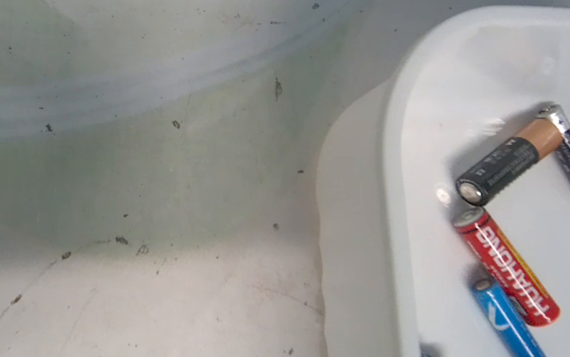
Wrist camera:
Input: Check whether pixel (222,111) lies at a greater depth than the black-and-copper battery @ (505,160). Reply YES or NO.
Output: NO
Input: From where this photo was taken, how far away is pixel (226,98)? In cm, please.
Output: Measured from the camera, pixel (226,98) is 19.5 cm away.
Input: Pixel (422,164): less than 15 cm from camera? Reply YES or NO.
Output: NO
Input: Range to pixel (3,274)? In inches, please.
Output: The camera is separated from pixel (3,274) by 6.2 in.
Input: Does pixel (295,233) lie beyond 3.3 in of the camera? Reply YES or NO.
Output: YES
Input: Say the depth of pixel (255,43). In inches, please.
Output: The camera is separated from pixel (255,43) by 7.9 in.
